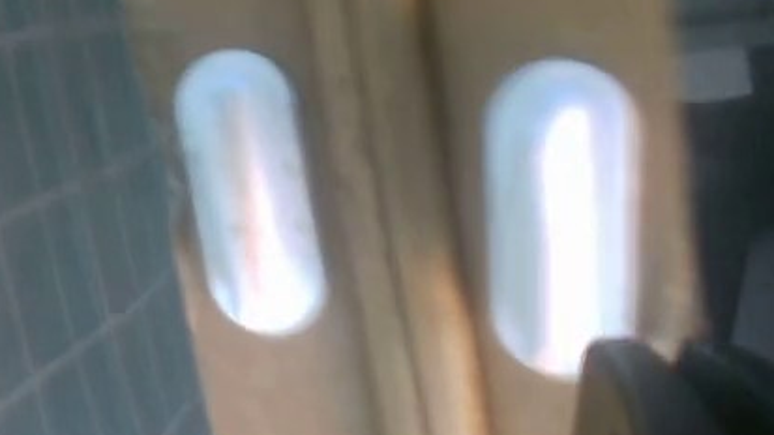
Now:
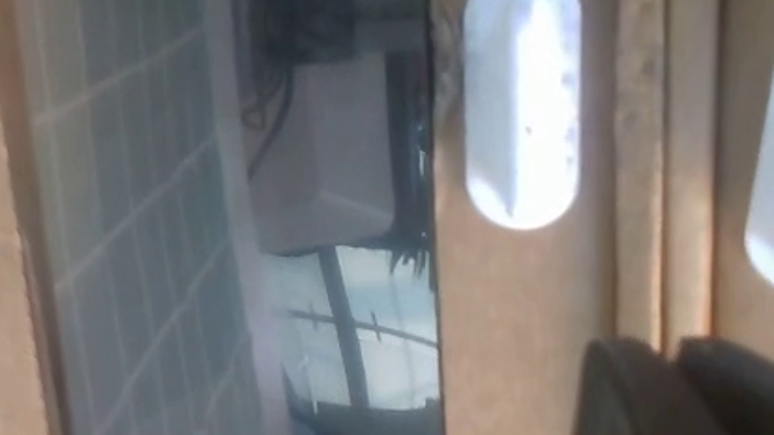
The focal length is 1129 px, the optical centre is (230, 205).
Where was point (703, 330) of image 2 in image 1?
[475, 424]
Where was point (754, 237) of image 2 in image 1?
[501, 317]
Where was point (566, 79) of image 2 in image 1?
[287, 166]
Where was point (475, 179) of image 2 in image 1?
[216, 282]
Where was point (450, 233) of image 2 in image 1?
[206, 341]
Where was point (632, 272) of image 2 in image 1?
[390, 367]
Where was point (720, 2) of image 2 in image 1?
[424, 70]
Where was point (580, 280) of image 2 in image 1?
[342, 380]
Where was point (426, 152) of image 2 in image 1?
[173, 258]
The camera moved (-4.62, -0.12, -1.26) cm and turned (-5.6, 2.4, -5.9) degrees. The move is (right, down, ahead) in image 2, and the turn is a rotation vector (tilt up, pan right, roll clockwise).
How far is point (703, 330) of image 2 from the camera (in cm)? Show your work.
Same point in image 1: (475, 424)
Lens distortion: small
Without the rotation = (475, 424) rotated by (5.6, -2.4, 5.9) degrees = (405, 331)
Parallax in x = 405 - 703 = -298 px
Pixels from centre = 405 - 230 = 175 px
Depth = (focal length * move right - pixels from centre * move ahead) / parallax = (1129 * (-4.62) - 175 * (-1.26)) / (-298) = (-5215.98 - (-220.5)) / (-298) = -4995.48 / (-298) = 16.8 cm
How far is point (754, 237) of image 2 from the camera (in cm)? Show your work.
Same point in image 1: (501, 317)
Lens distortion: small
Without the rotation = (501, 317) rotated by (5.6, -2.4, 5.9) degrees = (443, 230)
Parallax in x = 443 - 754 = -311 px
Pixels from centre = 443 - 230 = 213 px
Depth = (focal length * move right - pixels from centre * move ahead) / parallax = (1129 * (-4.62) - 213 * (-1.26)) / (-311) = (-5215.98 - (-268.38)) / (-311) = -4947.6 / (-311) = 15.9 cm
